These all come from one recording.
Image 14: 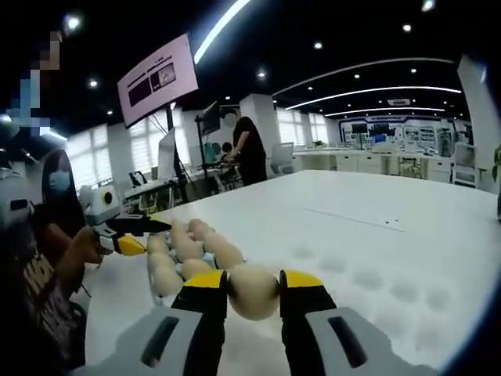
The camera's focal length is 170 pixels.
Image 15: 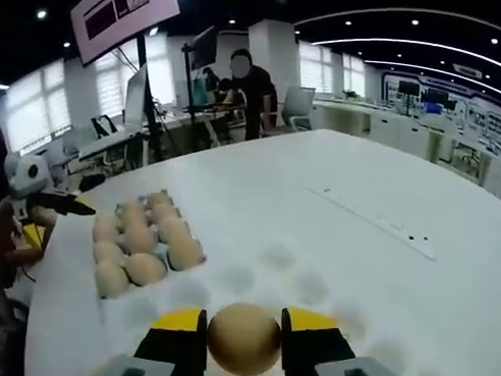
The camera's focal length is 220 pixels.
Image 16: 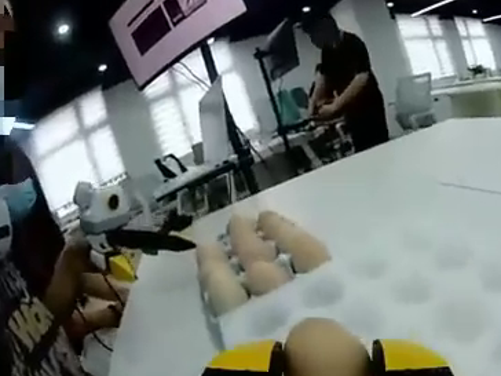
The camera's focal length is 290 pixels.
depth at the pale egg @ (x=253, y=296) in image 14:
0.09 metres.
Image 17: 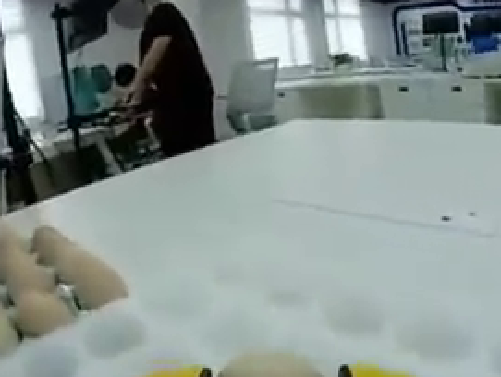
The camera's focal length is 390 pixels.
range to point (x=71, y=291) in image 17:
0.28 metres.
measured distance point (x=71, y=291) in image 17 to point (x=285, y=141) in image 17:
0.72 metres.
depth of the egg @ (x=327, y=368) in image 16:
0.09 metres.
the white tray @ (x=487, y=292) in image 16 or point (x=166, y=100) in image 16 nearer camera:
The white tray @ (x=487, y=292) in image 16.
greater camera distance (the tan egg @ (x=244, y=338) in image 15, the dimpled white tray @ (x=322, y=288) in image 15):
The dimpled white tray.
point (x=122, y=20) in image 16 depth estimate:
0.94 metres.
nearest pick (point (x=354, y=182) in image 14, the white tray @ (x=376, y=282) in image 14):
The white tray @ (x=376, y=282) in image 14.
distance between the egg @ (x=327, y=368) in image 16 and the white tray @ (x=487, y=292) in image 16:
0.15 metres.
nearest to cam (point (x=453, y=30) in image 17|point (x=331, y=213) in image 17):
Point (x=331, y=213) in image 17.
